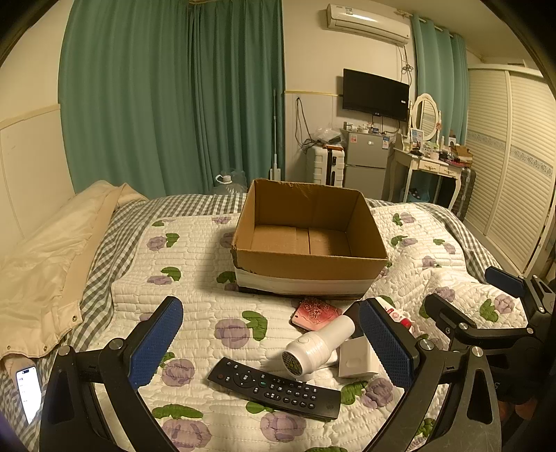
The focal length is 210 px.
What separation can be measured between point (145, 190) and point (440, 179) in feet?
9.169

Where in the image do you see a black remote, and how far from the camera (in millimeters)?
(275, 388), 190 millimeters

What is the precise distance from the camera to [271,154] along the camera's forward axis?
2074mm

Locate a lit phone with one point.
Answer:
[30, 391]

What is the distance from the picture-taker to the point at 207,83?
168.3cm

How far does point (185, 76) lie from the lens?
148.4cm

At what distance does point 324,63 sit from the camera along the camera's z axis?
149.0cm

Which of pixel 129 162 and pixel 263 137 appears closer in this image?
pixel 129 162

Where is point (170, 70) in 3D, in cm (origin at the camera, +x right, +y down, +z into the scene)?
(-80.9, -135.8, 120.6)

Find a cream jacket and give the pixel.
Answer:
(45,264)

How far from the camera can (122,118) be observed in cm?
88.9

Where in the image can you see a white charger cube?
(356, 360)

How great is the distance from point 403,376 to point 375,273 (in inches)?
9.36

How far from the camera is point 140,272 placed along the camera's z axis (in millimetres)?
345

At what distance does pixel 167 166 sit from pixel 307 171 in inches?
48.18

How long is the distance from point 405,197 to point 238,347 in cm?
202.1

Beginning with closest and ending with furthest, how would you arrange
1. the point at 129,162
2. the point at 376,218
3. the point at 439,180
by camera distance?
the point at 376,218 < the point at 129,162 < the point at 439,180

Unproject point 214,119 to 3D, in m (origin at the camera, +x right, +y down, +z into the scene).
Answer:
(-0.557, -1.197, 1.895)

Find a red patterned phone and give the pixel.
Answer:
(316, 313)

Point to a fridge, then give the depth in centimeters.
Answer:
(367, 160), 161.2 centimeters

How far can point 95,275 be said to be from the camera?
1.013 ft

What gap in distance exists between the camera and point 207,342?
0.242 m

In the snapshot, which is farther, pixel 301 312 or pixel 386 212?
pixel 386 212
